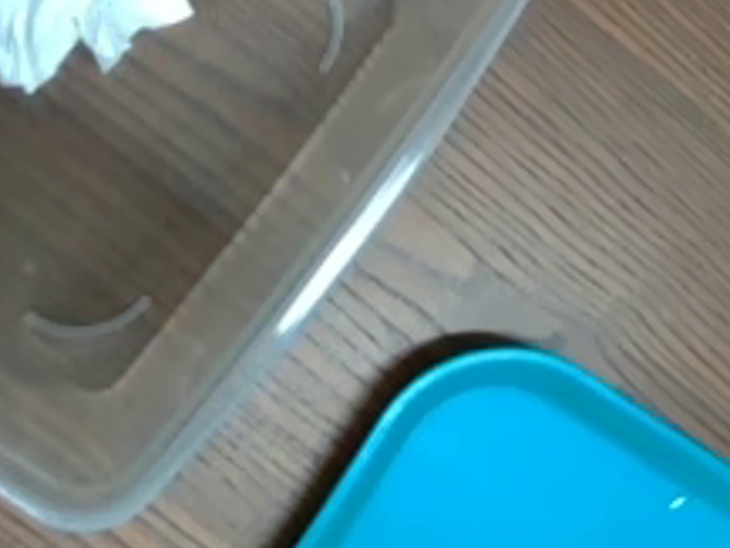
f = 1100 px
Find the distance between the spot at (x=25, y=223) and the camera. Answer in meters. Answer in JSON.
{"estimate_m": 0.335}
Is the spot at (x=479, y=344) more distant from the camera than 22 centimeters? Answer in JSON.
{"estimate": true}
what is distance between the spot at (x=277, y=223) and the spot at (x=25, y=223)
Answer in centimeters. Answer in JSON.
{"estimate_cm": 7.8}
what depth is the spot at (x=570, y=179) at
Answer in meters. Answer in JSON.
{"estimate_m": 0.369}
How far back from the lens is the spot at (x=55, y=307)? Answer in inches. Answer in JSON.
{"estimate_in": 13.3}
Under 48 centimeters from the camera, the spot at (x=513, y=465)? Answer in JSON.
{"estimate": true}
